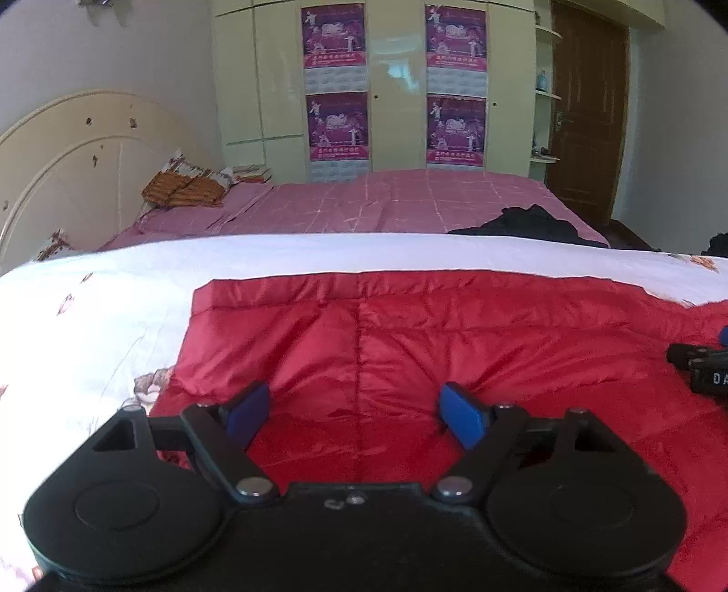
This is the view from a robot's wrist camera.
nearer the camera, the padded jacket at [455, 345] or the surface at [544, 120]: The padded jacket at [455, 345].
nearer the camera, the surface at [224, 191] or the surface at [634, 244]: The surface at [224, 191].
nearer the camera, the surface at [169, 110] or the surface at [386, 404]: The surface at [386, 404].
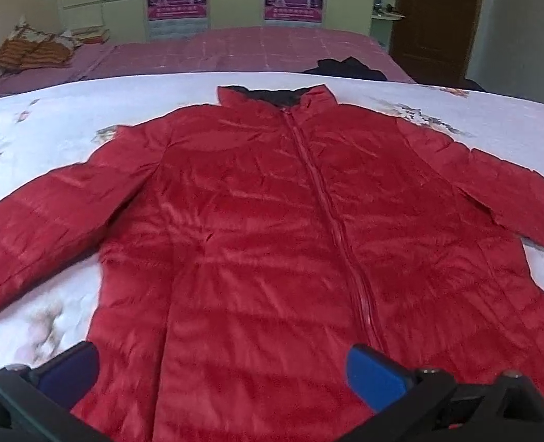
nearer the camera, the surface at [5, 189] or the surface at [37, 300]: The surface at [37, 300].
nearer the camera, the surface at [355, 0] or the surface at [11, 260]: The surface at [11, 260].
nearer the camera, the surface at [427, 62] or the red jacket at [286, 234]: The red jacket at [286, 234].
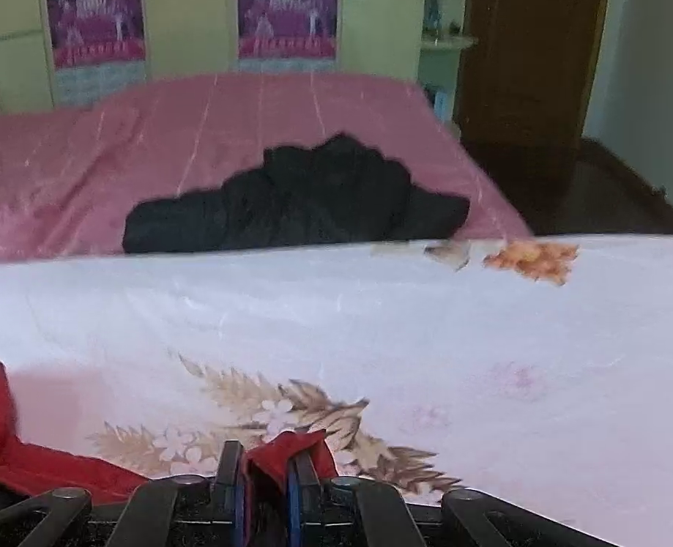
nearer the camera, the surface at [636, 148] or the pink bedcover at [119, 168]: The pink bedcover at [119, 168].
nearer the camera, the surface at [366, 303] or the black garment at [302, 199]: The surface at [366, 303].
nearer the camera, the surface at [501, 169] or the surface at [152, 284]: The surface at [152, 284].
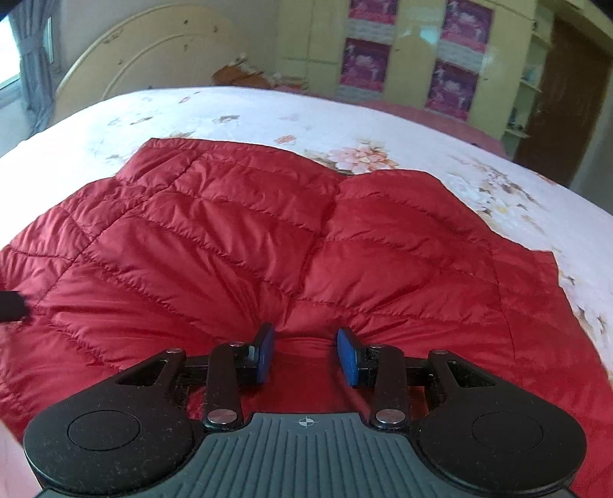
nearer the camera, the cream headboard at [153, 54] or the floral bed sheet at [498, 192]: The floral bed sheet.
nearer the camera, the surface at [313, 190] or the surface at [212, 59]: The surface at [313, 190].
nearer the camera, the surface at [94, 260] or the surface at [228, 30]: The surface at [94, 260].
